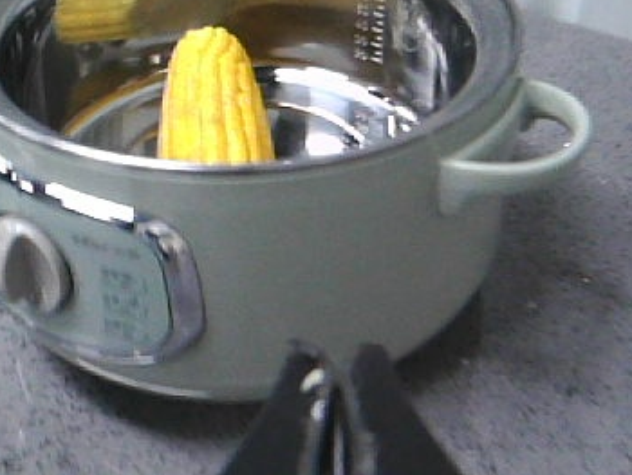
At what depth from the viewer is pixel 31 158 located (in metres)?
0.30

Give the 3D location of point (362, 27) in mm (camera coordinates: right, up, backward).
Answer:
(24, 110, -457)

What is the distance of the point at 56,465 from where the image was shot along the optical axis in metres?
0.36

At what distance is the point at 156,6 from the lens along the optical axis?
17.81 inches

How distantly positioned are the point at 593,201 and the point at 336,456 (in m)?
0.41

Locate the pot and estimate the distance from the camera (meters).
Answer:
(327, 242), 0.302 meters

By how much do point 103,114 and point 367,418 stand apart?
38.0 cm

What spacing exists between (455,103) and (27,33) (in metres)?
0.20

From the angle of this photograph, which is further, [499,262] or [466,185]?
[499,262]

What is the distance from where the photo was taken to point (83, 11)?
16.85 inches

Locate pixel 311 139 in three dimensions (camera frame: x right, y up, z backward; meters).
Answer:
(-0.002, 0.052, -0.470)

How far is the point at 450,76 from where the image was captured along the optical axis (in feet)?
1.30

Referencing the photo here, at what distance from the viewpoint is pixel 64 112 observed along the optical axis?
1.394ft

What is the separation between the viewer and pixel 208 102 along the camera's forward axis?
0.38 m

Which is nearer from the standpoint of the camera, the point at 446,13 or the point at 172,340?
the point at 172,340

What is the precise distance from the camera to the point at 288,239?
0.972 feet

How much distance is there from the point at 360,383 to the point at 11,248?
23.3 centimetres

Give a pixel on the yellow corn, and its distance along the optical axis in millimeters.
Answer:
(213, 100), 386 millimeters

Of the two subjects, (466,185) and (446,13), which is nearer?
(466,185)
